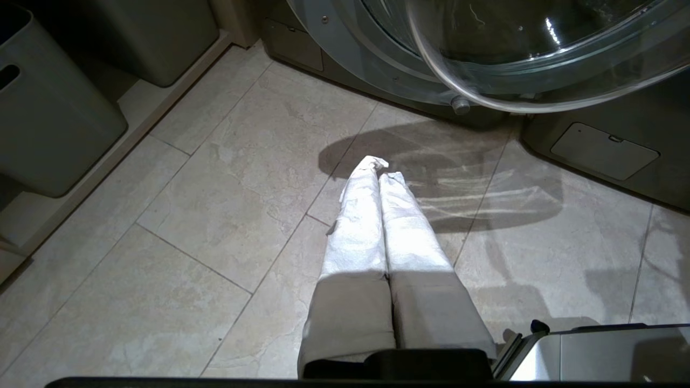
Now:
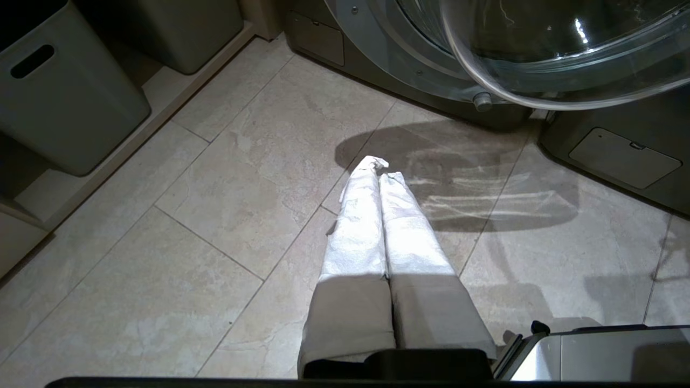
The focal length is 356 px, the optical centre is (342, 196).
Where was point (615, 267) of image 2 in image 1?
[602, 259]
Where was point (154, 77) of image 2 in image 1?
[129, 91]
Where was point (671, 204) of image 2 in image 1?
[652, 194]
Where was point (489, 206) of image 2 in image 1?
[475, 205]
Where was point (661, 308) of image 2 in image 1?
[647, 297]
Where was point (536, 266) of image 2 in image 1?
[524, 263]
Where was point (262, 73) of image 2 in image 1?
[240, 82]
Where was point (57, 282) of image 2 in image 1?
[38, 308]
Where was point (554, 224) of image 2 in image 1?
[540, 220]
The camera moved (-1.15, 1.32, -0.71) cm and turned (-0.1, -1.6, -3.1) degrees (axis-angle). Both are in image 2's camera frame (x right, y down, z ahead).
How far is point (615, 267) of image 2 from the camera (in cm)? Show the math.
Same point in image 1: (602, 259)
Lens distortion: small
With the camera's turn undone = (602, 259) rotated by (0.1, 1.6, 3.1) degrees = (614, 274)
Disparity in y = 274 − 267 = 7 px, too small to triangulate
Depth ≈ 69.1 cm
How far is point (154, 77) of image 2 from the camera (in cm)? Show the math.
Same point in image 1: (129, 91)
Lens distortion: small
With the camera's turn undone = (129, 91) rotated by (0.1, 1.6, 3.1) degrees = (148, 81)
Disparity in x = 148 − 154 = -6 px, too small to triangulate
Depth ≈ 94.7 cm
